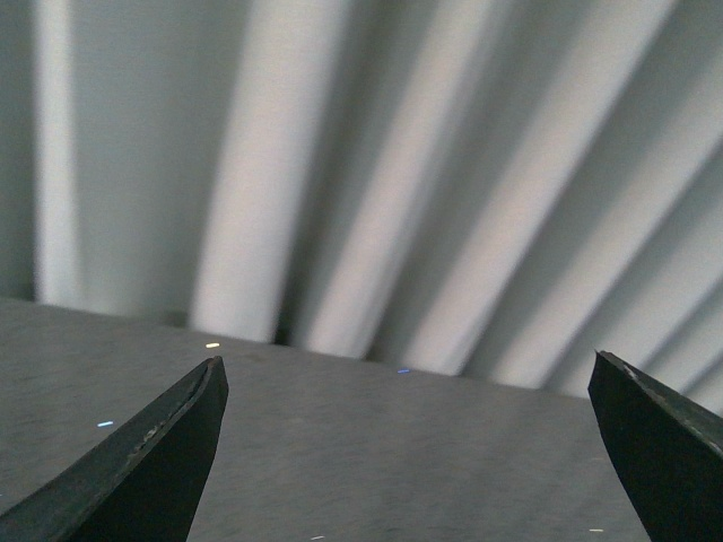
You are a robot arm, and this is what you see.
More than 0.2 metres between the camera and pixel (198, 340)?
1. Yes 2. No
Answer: 1.
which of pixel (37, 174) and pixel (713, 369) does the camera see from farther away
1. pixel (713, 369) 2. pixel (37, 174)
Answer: 1.
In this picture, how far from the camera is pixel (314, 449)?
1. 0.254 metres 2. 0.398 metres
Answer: 2.
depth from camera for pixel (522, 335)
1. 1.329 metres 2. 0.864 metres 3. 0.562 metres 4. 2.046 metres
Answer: 3.
